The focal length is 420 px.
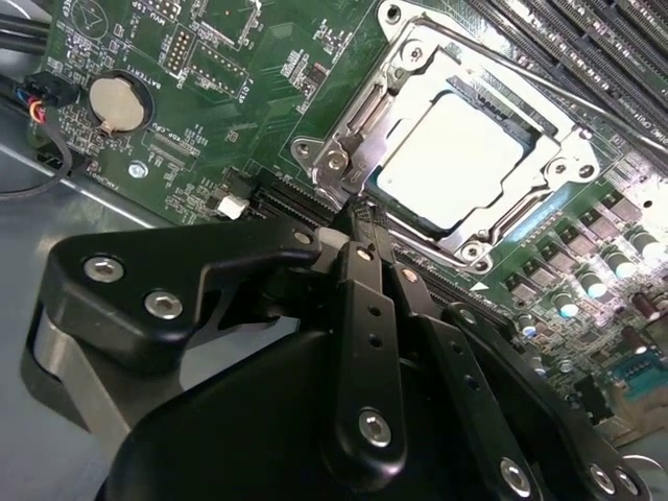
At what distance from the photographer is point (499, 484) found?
0.202 feet

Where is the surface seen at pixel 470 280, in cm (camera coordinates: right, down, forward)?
(6.4, 1.5, 19.1)

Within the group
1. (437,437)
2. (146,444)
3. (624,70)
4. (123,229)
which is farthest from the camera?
(123,229)

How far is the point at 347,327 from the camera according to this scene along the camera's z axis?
83 millimetres

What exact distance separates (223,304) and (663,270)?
7.53 inches

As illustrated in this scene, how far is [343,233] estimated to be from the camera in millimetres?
144

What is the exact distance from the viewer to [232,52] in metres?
0.14

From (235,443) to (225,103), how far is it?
0.13 metres

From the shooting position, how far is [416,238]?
0.18 metres

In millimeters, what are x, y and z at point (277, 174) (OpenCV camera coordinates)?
(-22, -30, 168)

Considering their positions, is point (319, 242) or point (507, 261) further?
point (507, 261)

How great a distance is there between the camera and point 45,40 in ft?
0.51

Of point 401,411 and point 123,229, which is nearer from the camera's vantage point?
point 401,411

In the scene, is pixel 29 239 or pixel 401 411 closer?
pixel 401 411

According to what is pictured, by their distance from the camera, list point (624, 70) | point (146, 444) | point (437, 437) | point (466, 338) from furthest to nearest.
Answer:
point (624, 70)
point (466, 338)
point (437, 437)
point (146, 444)

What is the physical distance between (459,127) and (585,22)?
4.8cm

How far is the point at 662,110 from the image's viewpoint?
143 mm

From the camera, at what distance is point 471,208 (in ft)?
0.53

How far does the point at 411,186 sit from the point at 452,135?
24mm

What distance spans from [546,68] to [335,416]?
0.14 metres

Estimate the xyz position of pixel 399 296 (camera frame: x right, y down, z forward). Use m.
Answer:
(0.018, 0.013, 0.113)

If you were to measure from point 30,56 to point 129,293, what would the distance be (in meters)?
0.15

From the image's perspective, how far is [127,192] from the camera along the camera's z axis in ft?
0.58
